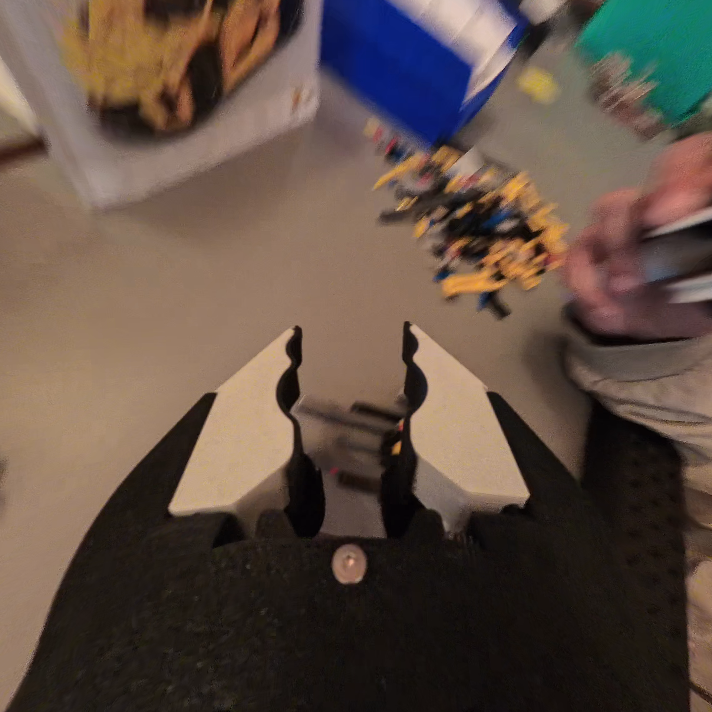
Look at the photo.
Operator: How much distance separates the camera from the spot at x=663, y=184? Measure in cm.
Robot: approx. 13.9 centimeters
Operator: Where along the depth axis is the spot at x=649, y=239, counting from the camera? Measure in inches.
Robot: approx. 6.5 inches
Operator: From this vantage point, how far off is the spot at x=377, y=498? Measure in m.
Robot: approx. 0.205 meters
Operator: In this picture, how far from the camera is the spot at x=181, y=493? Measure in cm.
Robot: approx. 6.4 centimeters
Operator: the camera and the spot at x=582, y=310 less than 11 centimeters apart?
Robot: no
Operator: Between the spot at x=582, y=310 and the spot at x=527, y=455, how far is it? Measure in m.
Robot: approx. 0.186 meters
